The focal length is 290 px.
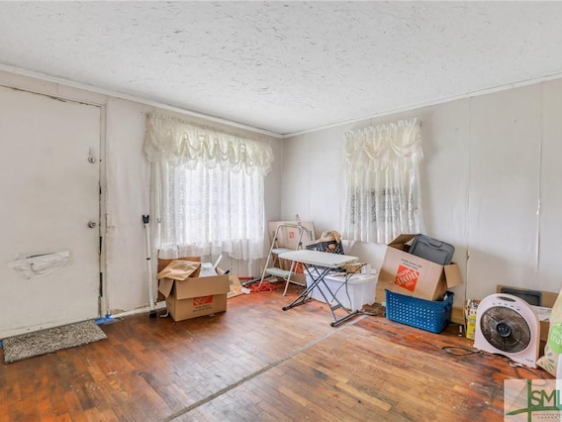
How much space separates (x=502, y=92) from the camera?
278 cm

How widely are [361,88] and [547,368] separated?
2.75 m

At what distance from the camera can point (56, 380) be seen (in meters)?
2.04

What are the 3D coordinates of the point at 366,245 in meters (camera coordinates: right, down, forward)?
(1.14, 0.45, 3.82)

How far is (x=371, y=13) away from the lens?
1.76 metres

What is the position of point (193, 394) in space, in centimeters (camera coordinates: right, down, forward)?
(-56, 118, 188)

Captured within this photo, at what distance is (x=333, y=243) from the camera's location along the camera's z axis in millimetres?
3811

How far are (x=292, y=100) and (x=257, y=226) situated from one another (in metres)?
1.97

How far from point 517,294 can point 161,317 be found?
3570 millimetres

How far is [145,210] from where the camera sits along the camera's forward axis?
3368mm

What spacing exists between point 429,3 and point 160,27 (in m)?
1.69

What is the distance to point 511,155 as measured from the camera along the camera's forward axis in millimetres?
2738

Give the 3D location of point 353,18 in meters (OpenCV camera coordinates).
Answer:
(0.46, -1.21, 1.81)

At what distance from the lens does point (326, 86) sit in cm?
288

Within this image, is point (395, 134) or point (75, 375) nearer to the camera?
point (75, 375)

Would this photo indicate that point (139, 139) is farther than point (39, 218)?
Yes

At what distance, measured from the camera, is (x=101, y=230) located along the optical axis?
3.08 m

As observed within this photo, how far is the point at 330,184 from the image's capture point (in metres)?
4.22

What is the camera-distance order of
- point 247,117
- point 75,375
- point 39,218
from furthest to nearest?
1. point 247,117
2. point 39,218
3. point 75,375

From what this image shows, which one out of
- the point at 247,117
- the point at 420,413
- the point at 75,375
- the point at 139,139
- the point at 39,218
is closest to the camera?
the point at 420,413

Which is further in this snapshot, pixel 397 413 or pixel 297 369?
pixel 297 369

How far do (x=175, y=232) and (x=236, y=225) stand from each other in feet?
3.02

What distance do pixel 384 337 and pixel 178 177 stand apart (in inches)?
113
